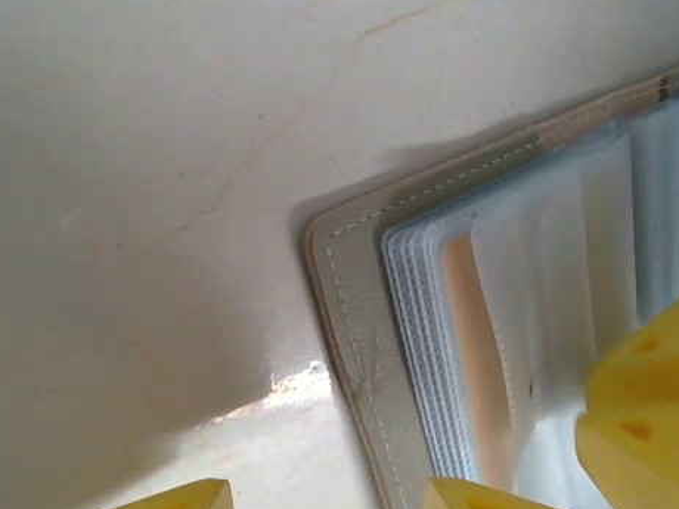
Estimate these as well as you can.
Between the point at column 30, row 68 and the card holder seen at column 354, row 306, the one closer to the camera is the point at column 30, row 68.
The vector from the card holder seen at column 354, row 306 to the point at column 250, row 266 has a length of 24 mm.
The point at column 319, row 177 has a depth from the camera of 105 mm.
